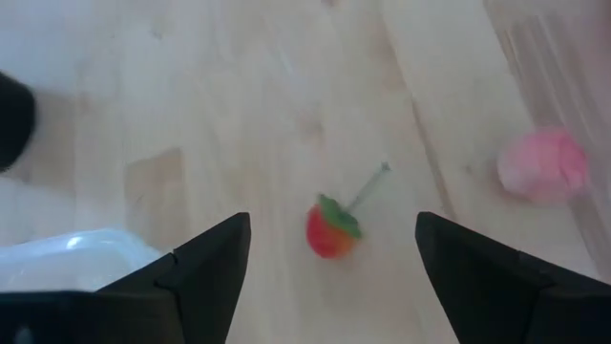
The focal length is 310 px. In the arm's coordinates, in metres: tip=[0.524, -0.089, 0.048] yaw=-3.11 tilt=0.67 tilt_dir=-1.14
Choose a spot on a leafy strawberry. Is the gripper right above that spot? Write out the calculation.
Leafy strawberry: pixel (333, 229)
Going straight down, the gripper lands at: (354, 235)
Offset right in the picture ≈ -0.008 m
Offset up in the picture ≈ 0.002 m
Picture right, in the arm's axes = (cos(yaw), sin(yaw)) = (cos(-3.11), sin(-3.11)) = (-1.000, -0.032)
Picture up, in the arm's axes = (-sin(yaw), cos(yaw)) = (0.032, -1.000)
Move = offset right * picture right + offset up * picture up = -0.008 * (-1.000, -0.032) + 0.002 * (0.032, -1.000) = (0.008, -0.002) m
New position = tip + move = (0.524, -0.089) + (0.008, -0.002) = (0.532, -0.091) m
Distance to move = sqrt(0.008^2 + (-0.002)^2) = 0.008 m
Lined up (within 0.02 m)? 0.008 < 0.02, so yes
